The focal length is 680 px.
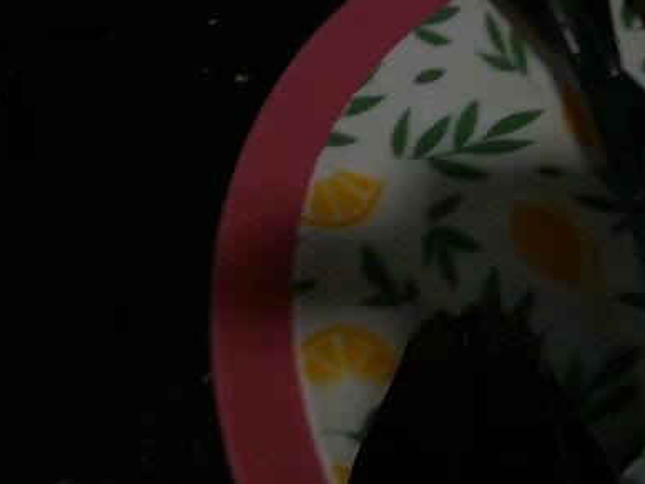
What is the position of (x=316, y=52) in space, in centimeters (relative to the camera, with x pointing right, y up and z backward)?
(-0.1, 4.2, -15.1)

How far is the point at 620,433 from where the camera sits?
0.360 ft

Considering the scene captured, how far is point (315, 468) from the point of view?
0.110 metres

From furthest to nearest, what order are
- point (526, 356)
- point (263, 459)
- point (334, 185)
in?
point (334, 185), point (263, 459), point (526, 356)

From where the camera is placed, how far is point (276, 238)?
0.131m

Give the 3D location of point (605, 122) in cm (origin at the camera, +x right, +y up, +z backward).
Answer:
(5.3, 2.3, -12.1)

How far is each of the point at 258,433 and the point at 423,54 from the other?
0.304 ft

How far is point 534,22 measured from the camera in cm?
15.4

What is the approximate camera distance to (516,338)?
86 mm

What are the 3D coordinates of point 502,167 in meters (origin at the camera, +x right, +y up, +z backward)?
(0.039, 0.016, -0.143)

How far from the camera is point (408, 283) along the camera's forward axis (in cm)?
13.0

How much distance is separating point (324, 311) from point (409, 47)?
0.068 m

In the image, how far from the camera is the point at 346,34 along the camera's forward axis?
154 mm

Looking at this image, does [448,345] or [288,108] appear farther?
[288,108]

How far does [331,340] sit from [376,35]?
0.073 metres

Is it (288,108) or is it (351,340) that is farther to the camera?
(288,108)

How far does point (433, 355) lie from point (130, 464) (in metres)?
0.070

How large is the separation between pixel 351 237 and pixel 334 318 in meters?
0.018

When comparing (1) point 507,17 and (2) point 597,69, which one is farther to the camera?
(1) point 507,17

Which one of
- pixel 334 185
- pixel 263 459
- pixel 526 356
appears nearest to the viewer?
pixel 526 356

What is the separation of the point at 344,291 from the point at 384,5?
0.236ft

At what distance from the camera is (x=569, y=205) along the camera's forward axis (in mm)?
136

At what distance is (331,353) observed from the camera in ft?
0.398
